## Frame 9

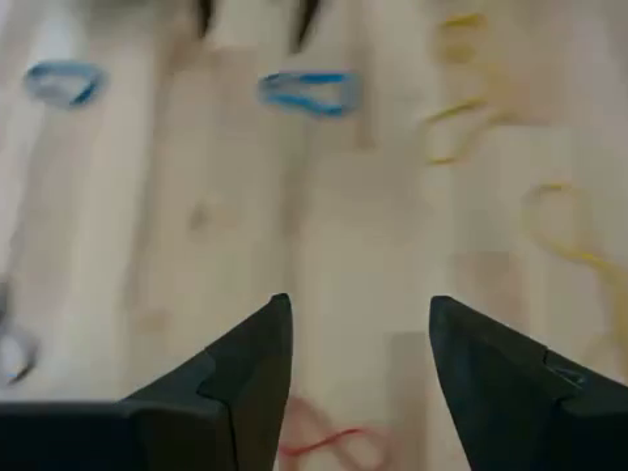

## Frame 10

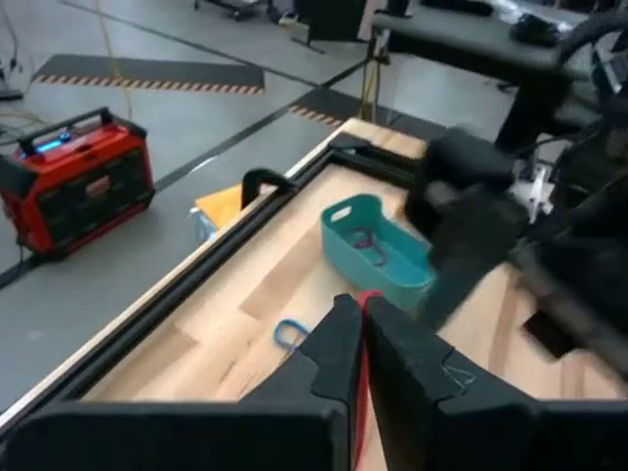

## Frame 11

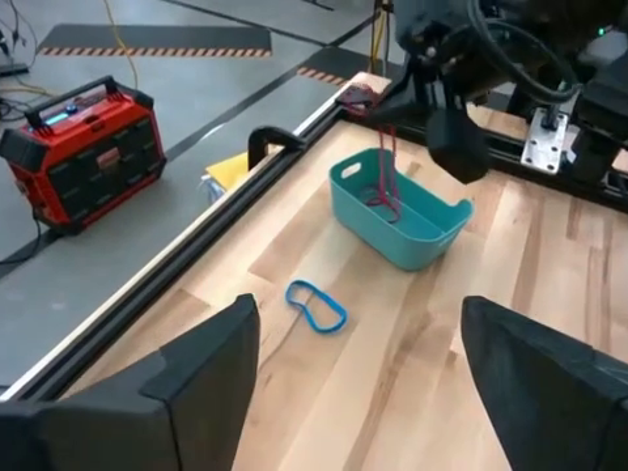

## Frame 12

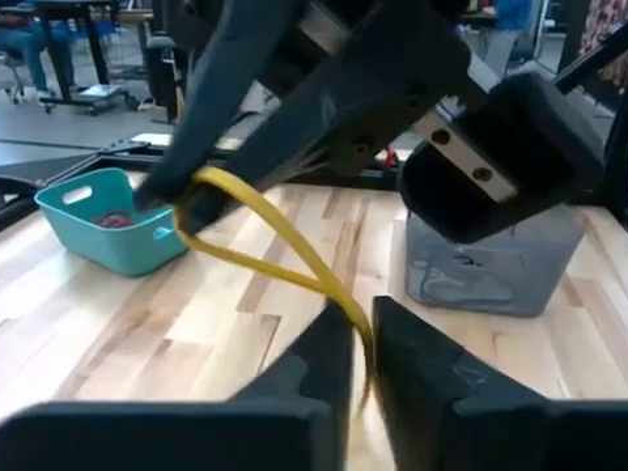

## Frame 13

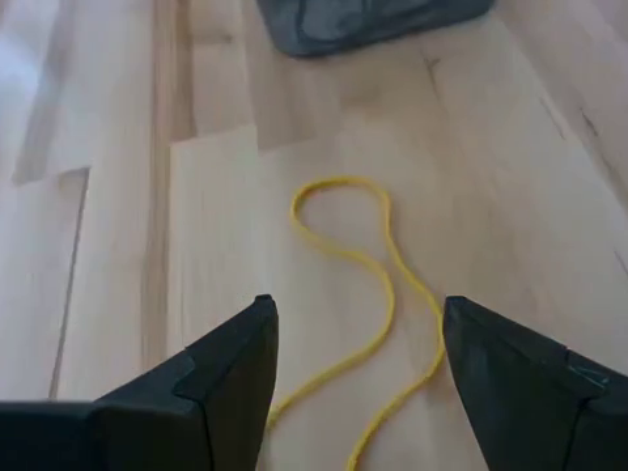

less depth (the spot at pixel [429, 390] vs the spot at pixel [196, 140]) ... The spot at pixel [429, 390].
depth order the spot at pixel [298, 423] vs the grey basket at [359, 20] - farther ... The grey basket at [359, 20].
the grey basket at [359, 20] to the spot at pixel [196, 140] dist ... 10.0 centimetres.
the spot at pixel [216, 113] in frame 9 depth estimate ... 33.6 centimetres.
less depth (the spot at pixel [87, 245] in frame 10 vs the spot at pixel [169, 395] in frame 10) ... The spot at pixel [169, 395] in frame 10.
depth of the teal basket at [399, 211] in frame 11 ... 53.0 centimetres.
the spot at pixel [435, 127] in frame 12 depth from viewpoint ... 13.6 centimetres.
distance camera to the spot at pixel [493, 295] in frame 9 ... 25.4 centimetres.
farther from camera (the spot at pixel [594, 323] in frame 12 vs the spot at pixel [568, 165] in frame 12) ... The spot at pixel [594, 323] in frame 12.
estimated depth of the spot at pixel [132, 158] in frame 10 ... 165.7 centimetres.
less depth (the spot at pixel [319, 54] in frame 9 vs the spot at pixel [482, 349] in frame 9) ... The spot at pixel [482, 349] in frame 9.
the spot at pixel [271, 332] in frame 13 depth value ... 9.5 centimetres.
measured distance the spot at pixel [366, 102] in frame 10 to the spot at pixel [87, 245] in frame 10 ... 122.4 centimetres.
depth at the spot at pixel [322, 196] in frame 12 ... 57.6 centimetres.
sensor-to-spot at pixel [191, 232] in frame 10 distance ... 178.6 centimetres.
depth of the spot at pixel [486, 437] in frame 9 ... 7.6 centimetres.
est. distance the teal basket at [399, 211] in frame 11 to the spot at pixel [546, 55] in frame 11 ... 25.9 centimetres.
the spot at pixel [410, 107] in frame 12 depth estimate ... 12.0 centimetres.
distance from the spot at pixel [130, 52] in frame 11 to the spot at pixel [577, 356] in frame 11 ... 322.0 centimetres.
